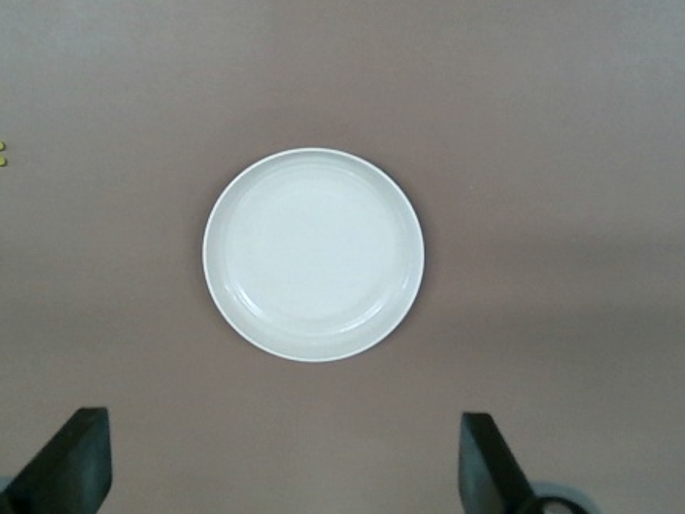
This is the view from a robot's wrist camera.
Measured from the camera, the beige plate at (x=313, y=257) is 22 inches away.
